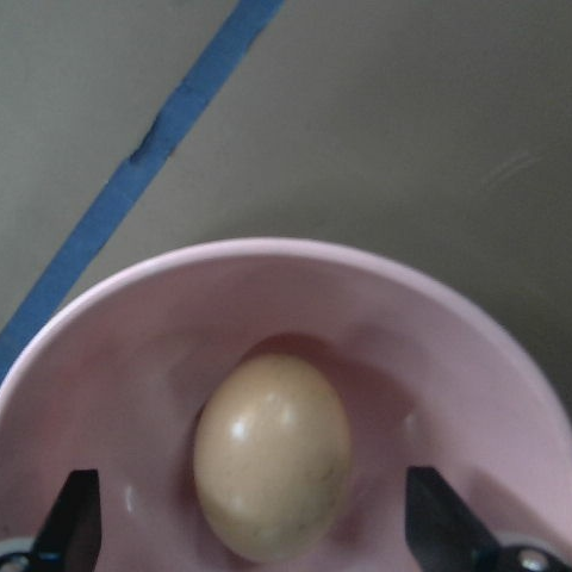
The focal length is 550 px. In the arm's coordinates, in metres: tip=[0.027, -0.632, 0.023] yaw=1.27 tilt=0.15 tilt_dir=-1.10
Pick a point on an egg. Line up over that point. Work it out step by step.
Egg: pixel (271, 446)
Where the gripper would land: (249, 485)
Error right in the image ≈ 0.006 m
Error up in the image ≈ 0.021 m
Image right, in the arm's axes = (cos(yaw), sin(yaw)) = (cos(1.27), sin(1.27)) = (0.296, 0.955)
Image up, in the arm's axes = (-sin(yaw), cos(yaw)) = (-0.955, 0.296)
Move = error right * image right + error up * image up = 0.006 * (0.296, 0.955) + 0.021 * (-0.955, 0.296) = (-0.018, 0.012) m
Goal = tip + move = (0.027, -0.632) + (-0.018, 0.012) = (0.009, -0.620) m
Distance to move = sqrt((-0.018)^2 + 0.012^2) = 0.022 m
Lined up before moving (within 0.02 m)? 0.022 >= 0.02, so no
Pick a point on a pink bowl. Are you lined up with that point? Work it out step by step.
Pink bowl: pixel (106, 392)
Where the gripper would land: (249, 485)
Error right in the image ≈ -0.041 m
Error up in the image ≈ 0.028 m
Image right, in the arm's axes = (cos(yaw), sin(yaw)) = (cos(1.27), sin(1.27)) = (0.296, 0.955)
Image up, in the arm's axes = (-sin(yaw), cos(yaw)) = (-0.955, 0.296)
Move = error right * image right + error up * image up = -0.041 * (0.296, 0.955) + 0.028 * (-0.955, 0.296) = (-0.039, -0.031) m
Goal = tip + move = (0.027, -0.632) + (-0.039, -0.031) = (-0.012, -0.663) m
Distance to move = sqrt((-0.039)^2 + (-0.031)^2) = 0.050 m
Lined up (within 0.02 m)? 0.050 >= 0.02, so no
